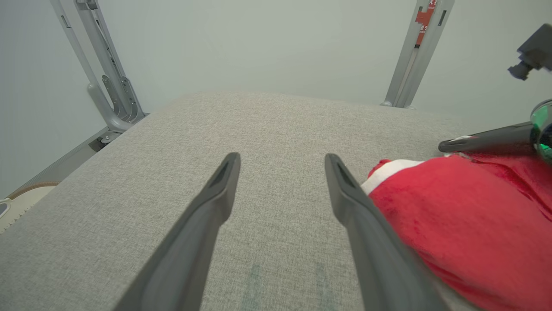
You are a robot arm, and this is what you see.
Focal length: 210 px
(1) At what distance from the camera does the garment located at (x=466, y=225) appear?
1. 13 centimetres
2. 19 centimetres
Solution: 1
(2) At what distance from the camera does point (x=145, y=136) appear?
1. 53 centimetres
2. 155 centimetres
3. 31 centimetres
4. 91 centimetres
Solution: 3
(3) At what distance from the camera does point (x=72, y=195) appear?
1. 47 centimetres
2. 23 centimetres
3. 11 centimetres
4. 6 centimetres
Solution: 2
